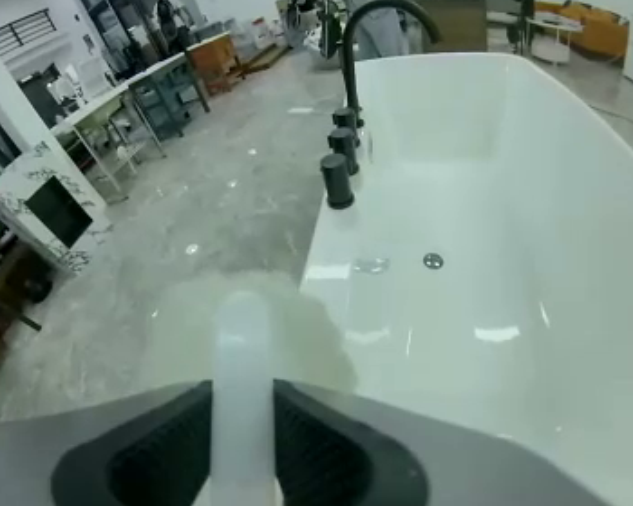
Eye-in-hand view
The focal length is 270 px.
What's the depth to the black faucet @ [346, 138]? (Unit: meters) 0.474 m
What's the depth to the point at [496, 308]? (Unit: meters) 0.769 m
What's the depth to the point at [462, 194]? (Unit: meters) 1.078 m
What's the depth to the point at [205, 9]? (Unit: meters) 4.164 m
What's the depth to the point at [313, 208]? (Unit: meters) 1.369 m
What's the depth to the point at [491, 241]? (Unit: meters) 0.916 m
